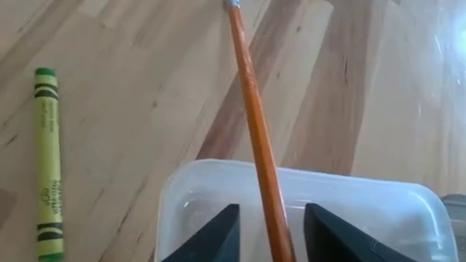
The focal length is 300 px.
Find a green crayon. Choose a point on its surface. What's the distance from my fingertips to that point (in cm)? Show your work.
Where the fingertips would meet: pixel (273, 215), depth: about 10.9 cm
Green crayon: pixel (48, 163), depth: about 12.2 cm
Ahead = object depth - fingertip depth = 12.2 - 10.9 = 1.3 cm
Right of the fingertips: about -9.1 cm
Down from the fingertips: about -1.9 cm
Straight-line distance = sqrt(ahead^2 + right^2 + down^2) = sqrt(1.3^2 + (-9.1)^2 + (-1.9)^2) = 9.4 cm
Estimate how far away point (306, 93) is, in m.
0.188
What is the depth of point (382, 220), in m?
0.163
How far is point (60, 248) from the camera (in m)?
0.115
